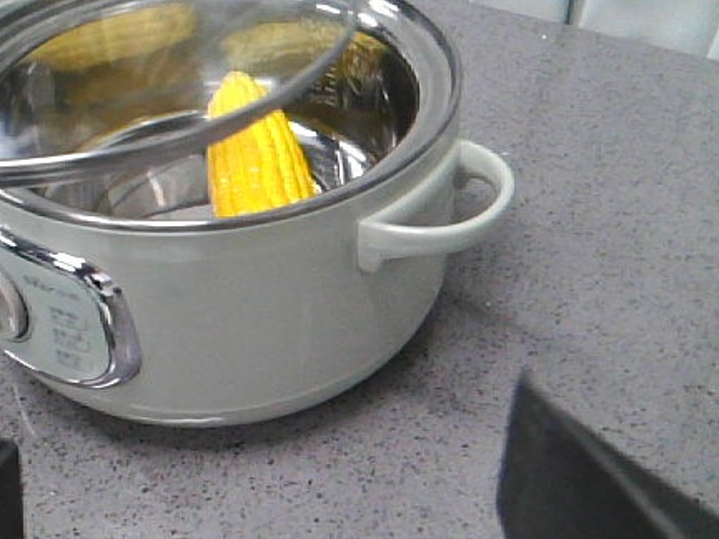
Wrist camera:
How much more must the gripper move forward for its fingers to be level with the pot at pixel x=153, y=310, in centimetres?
roughly 18.3 cm
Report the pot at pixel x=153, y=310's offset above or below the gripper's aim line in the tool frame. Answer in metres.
down 0.061 m
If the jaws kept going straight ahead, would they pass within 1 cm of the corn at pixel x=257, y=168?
nope
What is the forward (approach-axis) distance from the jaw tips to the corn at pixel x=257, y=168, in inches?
roughly 10.8 in
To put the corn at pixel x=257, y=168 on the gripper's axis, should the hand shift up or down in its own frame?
down
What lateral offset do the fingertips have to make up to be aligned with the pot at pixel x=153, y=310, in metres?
left 0.037 m
